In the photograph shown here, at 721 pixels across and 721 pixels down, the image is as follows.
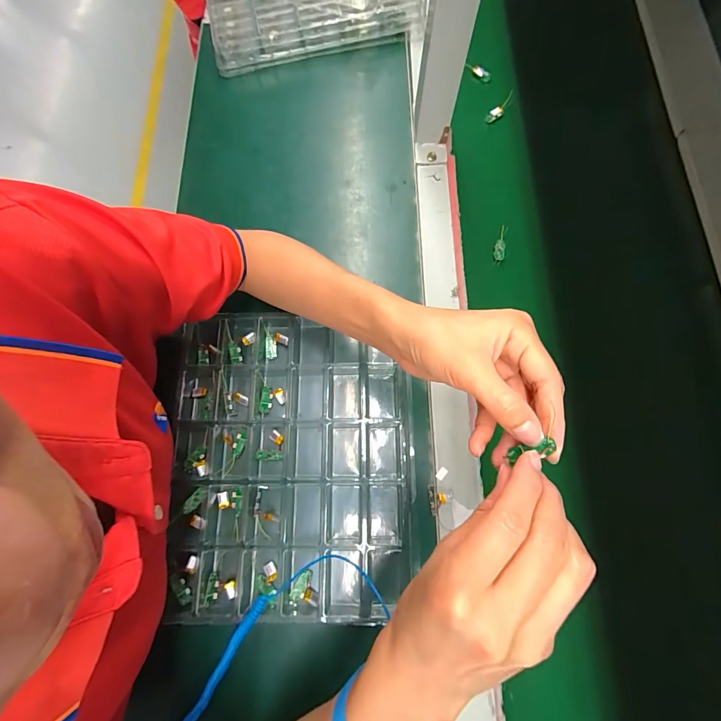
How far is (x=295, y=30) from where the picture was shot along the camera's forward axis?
0.51 m

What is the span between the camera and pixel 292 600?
1.153ft

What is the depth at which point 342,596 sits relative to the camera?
14.14 inches

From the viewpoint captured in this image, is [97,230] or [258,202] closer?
[97,230]

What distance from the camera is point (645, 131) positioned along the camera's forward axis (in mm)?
620

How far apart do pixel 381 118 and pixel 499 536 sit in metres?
0.53

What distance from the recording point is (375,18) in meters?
0.51

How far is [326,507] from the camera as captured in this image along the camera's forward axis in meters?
0.38

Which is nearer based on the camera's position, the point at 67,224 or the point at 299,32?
the point at 67,224

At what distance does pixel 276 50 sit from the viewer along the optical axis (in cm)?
51.8

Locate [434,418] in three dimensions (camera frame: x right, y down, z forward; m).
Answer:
(0.077, 0.060, 0.398)

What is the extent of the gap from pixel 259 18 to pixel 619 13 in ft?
1.59

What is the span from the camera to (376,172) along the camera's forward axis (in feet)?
1.59

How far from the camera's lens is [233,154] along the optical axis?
496 millimetres

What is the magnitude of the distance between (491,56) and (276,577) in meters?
0.69

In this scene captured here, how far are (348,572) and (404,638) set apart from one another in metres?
0.19

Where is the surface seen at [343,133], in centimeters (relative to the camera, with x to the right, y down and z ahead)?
(-2.2, -29.8, 50.5)

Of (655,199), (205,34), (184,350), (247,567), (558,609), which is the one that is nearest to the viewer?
(558,609)

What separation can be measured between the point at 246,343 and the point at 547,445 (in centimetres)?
31.7

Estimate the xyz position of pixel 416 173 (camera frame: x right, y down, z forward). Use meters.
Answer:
(0.071, -0.238, 0.489)

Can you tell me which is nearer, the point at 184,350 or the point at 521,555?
the point at 521,555

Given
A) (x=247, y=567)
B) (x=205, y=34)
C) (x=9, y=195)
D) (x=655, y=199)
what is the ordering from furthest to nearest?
(x=655, y=199) > (x=205, y=34) > (x=247, y=567) > (x=9, y=195)

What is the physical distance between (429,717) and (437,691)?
0.02 metres
